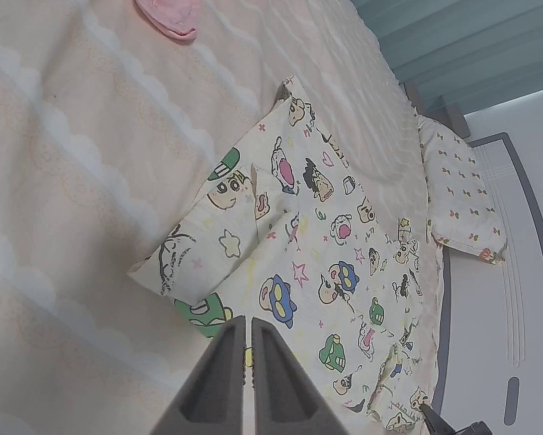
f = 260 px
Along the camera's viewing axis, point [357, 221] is 38.2 cm out.
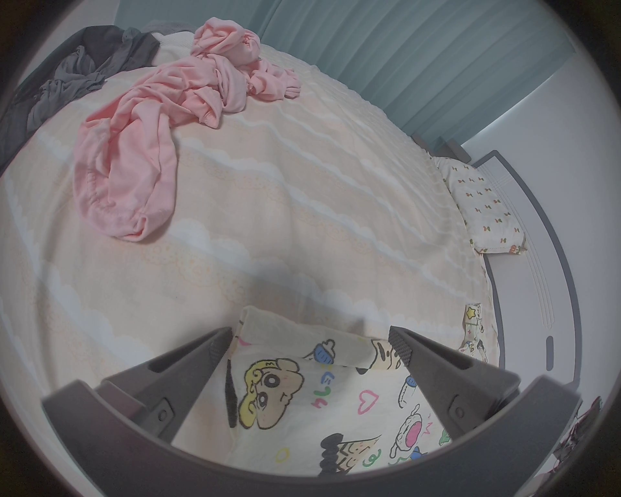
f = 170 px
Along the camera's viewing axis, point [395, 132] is 61.3 cm out.
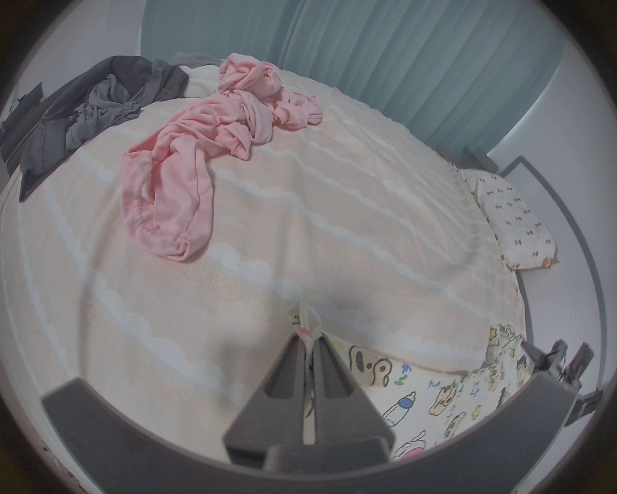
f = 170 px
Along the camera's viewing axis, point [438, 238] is 23.3 cm out.
